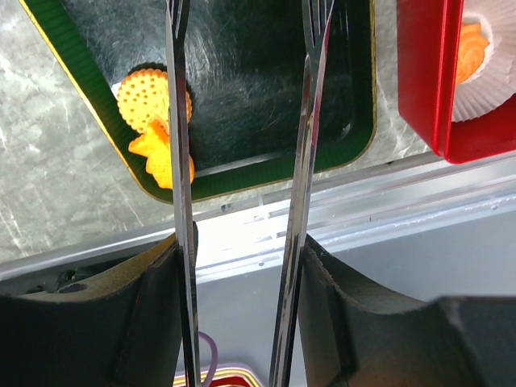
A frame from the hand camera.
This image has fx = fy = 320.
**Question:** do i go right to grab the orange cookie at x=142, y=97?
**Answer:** No.

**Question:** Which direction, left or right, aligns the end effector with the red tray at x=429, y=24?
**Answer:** Right.

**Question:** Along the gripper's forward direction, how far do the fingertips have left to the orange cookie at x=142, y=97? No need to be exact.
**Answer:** ~0.10 m.

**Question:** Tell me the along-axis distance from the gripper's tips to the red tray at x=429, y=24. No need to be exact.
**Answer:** ~0.09 m.

